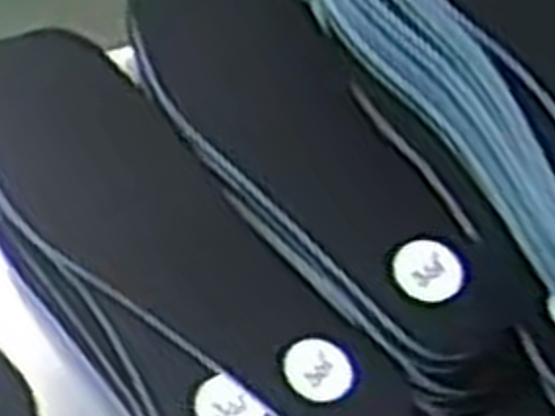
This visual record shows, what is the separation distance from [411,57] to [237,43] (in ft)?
0.24

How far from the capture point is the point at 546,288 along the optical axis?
662mm

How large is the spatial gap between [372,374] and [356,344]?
0.01 meters

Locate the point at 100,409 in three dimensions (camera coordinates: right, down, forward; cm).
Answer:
(-7.4, 8.5, 65.2)

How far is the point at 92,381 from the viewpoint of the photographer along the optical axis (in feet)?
2.15

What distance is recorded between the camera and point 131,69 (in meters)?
0.69

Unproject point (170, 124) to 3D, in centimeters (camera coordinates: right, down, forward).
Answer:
(-4.6, -3.6, 67.9)

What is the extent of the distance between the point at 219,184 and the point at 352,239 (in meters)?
0.06

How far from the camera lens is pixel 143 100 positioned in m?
0.68

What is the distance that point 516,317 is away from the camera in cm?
65.5

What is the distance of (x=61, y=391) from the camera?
664 mm

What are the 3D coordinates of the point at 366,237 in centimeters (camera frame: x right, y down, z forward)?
(3.6, 1.2, 65.6)

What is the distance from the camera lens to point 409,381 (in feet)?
2.15

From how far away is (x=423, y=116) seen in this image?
2.255ft

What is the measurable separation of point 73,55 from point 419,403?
8.43 inches

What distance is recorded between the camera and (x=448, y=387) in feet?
2.14

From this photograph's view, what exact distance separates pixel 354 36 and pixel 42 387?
20.5 centimetres
